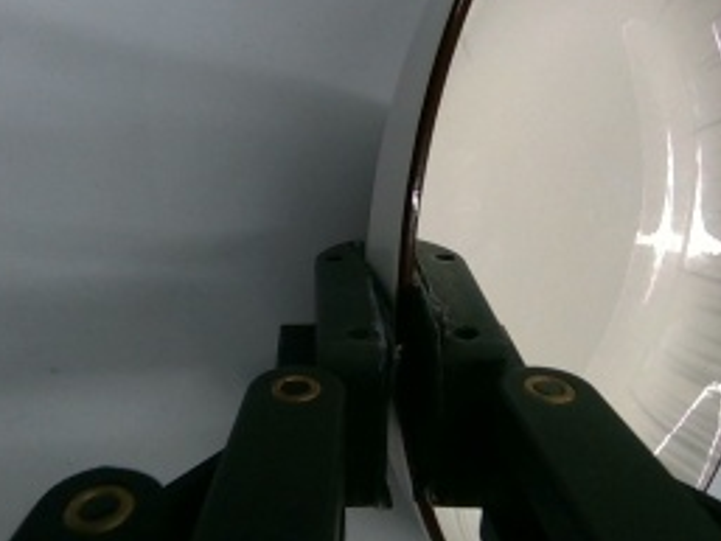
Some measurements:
The depth at point (582, 320) is 0.21m.
The depth at point (523, 469) is 0.07m.
The depth at the bowl @ (632, 197) is 0.22m.
The depth at point (197, 236) is 0.12m.
The depth at point (495, 379) is 0.08m.
